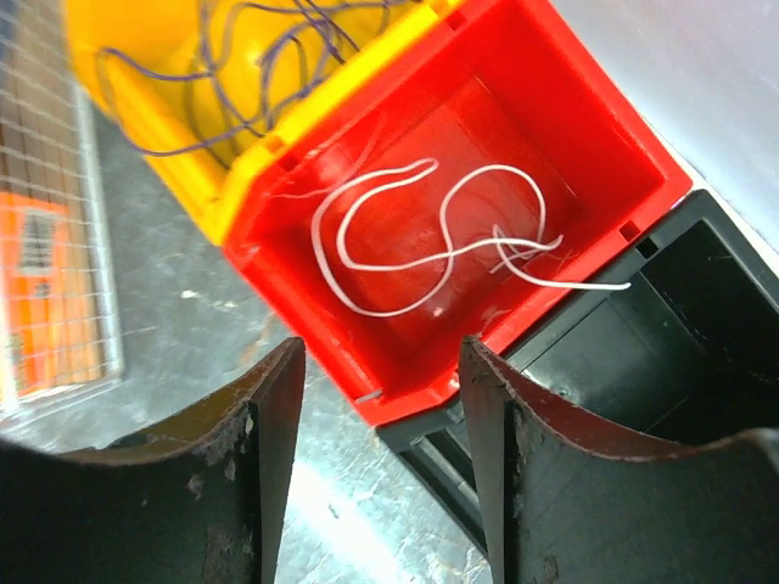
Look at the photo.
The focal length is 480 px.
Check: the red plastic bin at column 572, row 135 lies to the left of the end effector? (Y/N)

N

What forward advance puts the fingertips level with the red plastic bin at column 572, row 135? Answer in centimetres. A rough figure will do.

12

